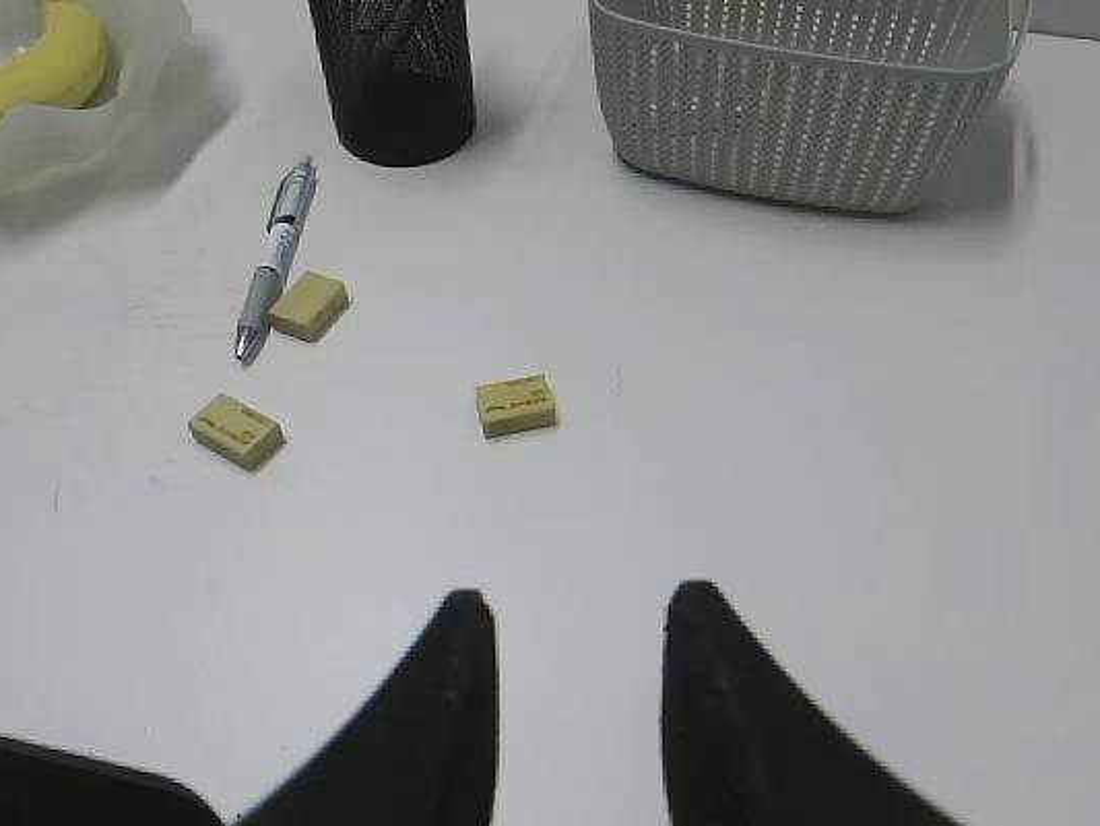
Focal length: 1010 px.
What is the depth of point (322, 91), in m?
0.579
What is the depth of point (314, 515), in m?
0.401
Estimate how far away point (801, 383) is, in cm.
44.7
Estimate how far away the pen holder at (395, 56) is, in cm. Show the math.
Actual size ≈ 7.3 cm
Edges: (326, 86), (470, 71)
Size in the image = √((470 - 326)² + (86 - 71)²) = 145 px
Depth = focal length · actual size / size in the image = 1010 · 7.3 / 145 = 50.8 cm
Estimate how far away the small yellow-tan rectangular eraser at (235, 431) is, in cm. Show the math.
Actual size ≈ 3.4 cm
Edges: (201, 412), (273, 452)
Size in the image = √((273 - 201)² + (452 - 412)²) = 82 px
Depth = focal length · actual size / size in the image = 1010 · 3.4 / 82 = 41.9 cm
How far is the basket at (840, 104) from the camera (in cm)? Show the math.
Actual size ≈ 18.1 cm
Edges: (601, 106), (987, 106)
Size in the image = 987 - 601 = 386 px
Depth = focal length · actual size / size in the image = 1010 · 18.1 / 386 = 47.4 cm
